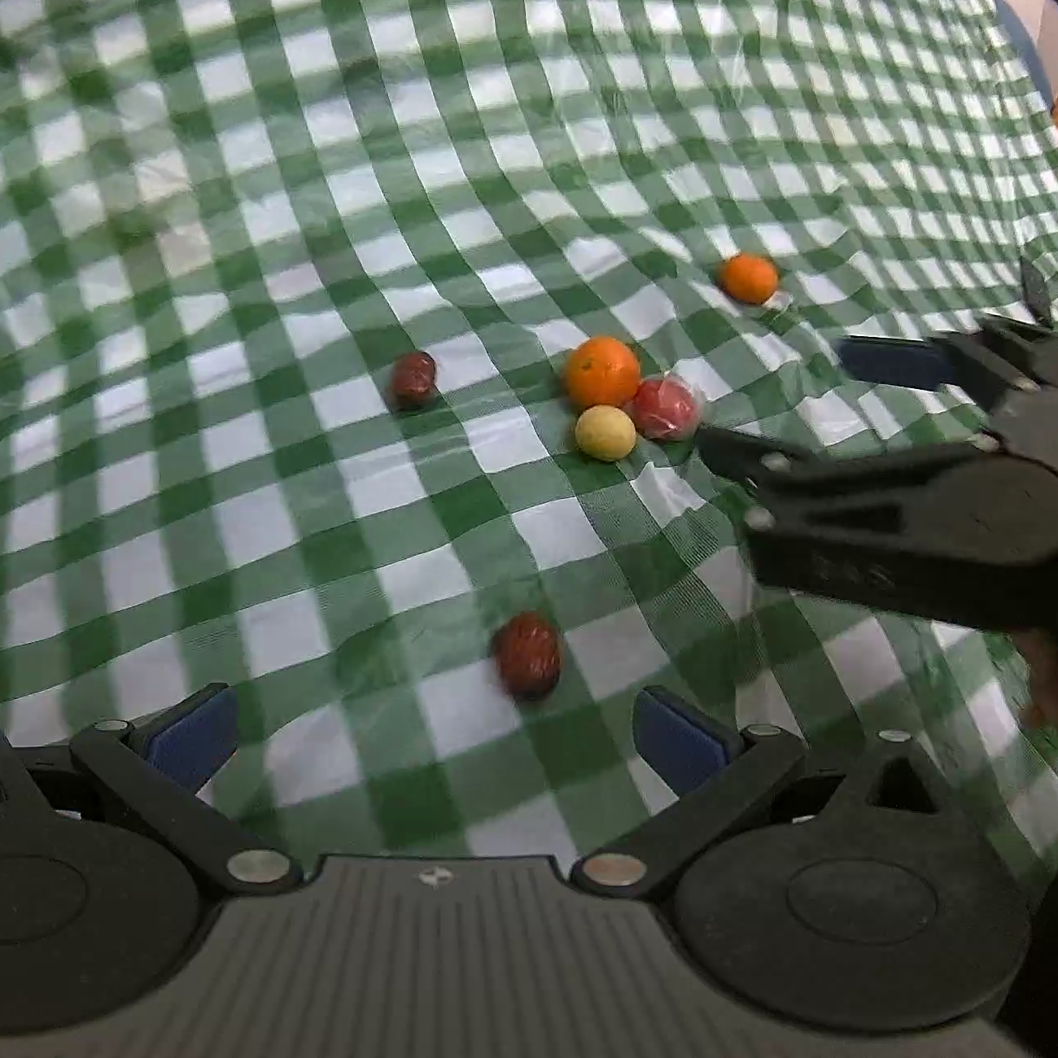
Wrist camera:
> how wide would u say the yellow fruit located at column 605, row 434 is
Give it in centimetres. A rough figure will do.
About 3 centimetres
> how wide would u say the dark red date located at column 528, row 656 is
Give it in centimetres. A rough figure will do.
About 3 centimetres
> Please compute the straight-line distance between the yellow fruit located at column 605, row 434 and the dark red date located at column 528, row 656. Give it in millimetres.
About 114 millimetres
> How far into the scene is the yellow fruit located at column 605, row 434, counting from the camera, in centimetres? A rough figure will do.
About 27 centimetres
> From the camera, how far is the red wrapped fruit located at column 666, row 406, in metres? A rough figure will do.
About 0.27 metres
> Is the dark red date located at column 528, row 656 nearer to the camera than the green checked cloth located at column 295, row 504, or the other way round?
The dark red date
